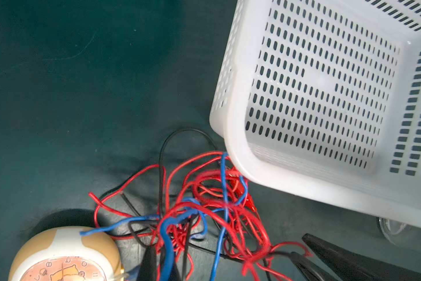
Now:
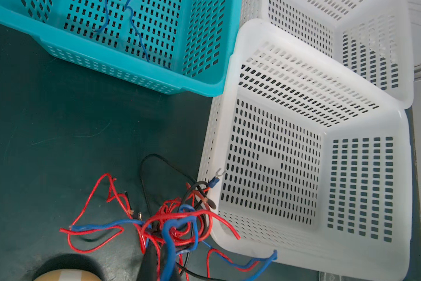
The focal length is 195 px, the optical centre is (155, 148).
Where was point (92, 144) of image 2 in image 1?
[74, 69]
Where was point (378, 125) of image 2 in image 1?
out of view
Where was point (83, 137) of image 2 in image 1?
[59, 60]
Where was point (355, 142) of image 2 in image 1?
out of view
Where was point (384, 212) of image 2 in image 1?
out of view
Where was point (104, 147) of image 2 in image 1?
[90, 71]
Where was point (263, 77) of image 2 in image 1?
out of view
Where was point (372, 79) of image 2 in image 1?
out of view
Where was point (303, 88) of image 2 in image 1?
out of view
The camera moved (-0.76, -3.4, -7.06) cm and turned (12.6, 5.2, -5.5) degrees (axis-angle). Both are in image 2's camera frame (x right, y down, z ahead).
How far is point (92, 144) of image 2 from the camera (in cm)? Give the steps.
Same point in image 1: (74, 69)
Lens distortion: small, but non-square pixels can throw off triangulation
Estimated depth: about 27.3 cm
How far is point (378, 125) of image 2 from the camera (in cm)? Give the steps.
Same point in image 1: out of view, so can't triangulate
Estimated depth: about 34.0 cm
